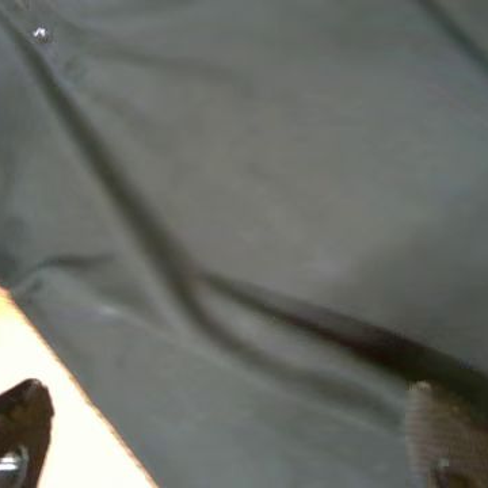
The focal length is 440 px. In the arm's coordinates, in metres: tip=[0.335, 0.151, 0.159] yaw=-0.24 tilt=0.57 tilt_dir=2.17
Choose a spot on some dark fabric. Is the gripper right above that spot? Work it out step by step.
Dark fabric: at (302, 204)
Where the gripper would land: (357, 289)
Error right in the picture ≈ -0.032 m
Error up in the picture ≈ 0.048 m
Picture right, in the arm's axes = (cos(yaw), sin(yaw)) = (cos(-0.24), sin(-0.24)) = (0.971, -0.238)
Picture up, in the arm's axes = (-sin(yaw), cos(yaw)) = (0.238, 0.971)
Move = error right × picture right + error up × picture up = -0.032 × (0.971, -0.238) + 0.048 × (0.238, 0.971) = (-0.020, 0.054) m
New position = tip + move = (0.335, 0.151) + (-0.020, 0.054) = (0.315, 0.205) m
Length of the move = √((-0.020)² + 0.054²) = 0.058 m
Lined up (within 0.02 m)? 0.058 ≥ 0.02, so no
